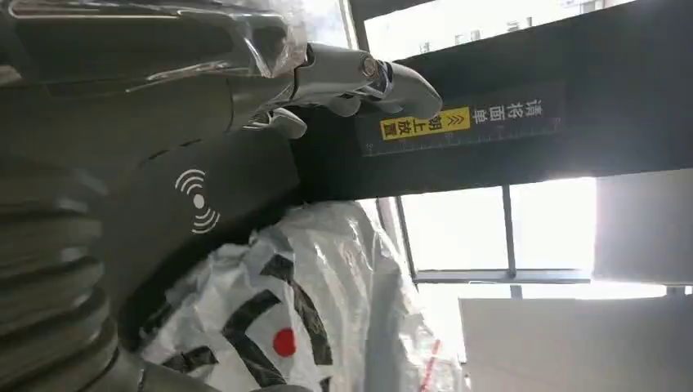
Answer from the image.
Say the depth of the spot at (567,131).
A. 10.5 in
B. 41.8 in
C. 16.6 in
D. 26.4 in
A
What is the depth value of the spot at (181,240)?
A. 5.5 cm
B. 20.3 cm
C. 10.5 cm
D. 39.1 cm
B
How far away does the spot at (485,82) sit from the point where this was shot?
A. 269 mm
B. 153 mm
A
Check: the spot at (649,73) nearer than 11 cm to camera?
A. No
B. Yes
A
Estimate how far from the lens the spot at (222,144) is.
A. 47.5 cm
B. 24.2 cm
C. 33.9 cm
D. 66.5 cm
B
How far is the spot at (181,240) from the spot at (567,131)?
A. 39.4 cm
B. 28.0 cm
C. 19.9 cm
B
